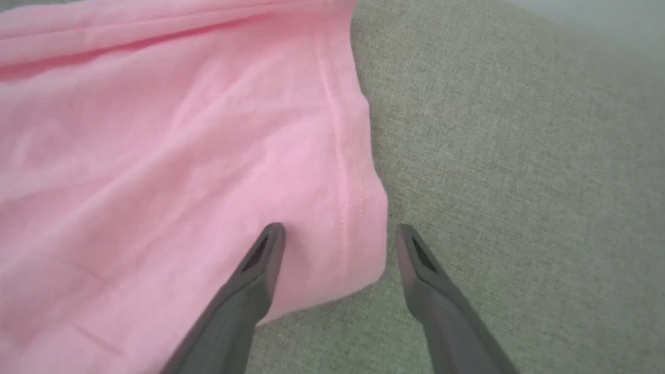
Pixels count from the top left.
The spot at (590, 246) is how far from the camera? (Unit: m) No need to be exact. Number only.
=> 0.14
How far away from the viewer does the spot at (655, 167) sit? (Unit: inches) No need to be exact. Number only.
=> 6
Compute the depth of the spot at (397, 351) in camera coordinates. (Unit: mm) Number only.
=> 121
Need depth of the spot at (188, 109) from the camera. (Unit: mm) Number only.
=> 131
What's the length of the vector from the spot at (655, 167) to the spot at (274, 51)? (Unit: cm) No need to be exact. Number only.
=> 23
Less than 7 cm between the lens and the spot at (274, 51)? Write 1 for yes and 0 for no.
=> 0
